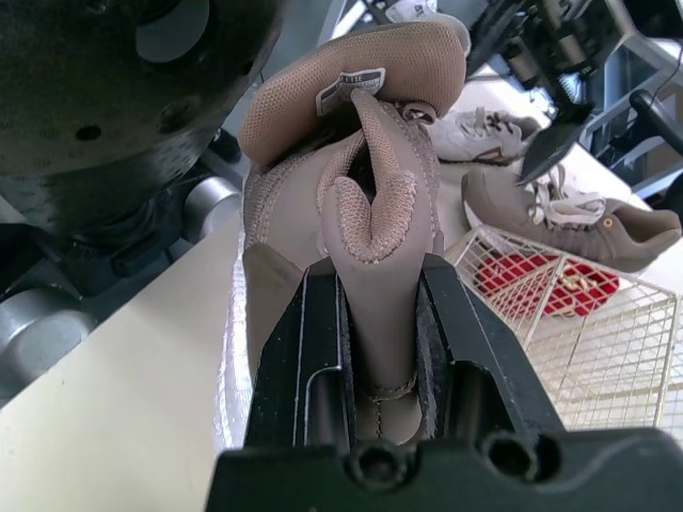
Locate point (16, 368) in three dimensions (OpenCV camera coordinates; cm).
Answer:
(-30.6, 10.8, 38.8)

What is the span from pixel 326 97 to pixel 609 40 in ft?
0.612

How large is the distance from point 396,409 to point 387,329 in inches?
0.77

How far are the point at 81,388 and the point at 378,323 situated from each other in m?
0.312

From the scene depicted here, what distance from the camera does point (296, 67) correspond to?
0.119m

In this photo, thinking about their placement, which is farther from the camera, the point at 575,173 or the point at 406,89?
the point at 575,173

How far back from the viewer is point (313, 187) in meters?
0.111

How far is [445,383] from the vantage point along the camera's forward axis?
65 millimetres

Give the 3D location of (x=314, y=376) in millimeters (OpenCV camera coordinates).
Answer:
(-4, 18, 62)

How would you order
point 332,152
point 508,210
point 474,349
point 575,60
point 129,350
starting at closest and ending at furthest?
point 474,349 < point 332,152 < point 575,60 < point 129,350 < point 508,210

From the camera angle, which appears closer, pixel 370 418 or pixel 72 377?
pixel 370 418

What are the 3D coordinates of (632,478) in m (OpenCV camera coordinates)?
(0.032, 0.025, 0.045)

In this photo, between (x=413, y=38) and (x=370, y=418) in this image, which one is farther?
(x=413, y=38)

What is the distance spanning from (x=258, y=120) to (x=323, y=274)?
0.066 metres

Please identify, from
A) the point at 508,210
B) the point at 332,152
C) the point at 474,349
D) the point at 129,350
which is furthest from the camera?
the point at 508,210

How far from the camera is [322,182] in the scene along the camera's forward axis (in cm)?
10.8

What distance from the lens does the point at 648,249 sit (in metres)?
0.425

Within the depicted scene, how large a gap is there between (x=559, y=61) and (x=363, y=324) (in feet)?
0.741

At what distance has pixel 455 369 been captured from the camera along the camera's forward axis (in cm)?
6.3

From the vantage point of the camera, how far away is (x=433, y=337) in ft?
0.224

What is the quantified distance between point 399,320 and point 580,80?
0.222m

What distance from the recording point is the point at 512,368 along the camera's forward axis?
6.2 centimetres

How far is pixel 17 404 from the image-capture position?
0.286m
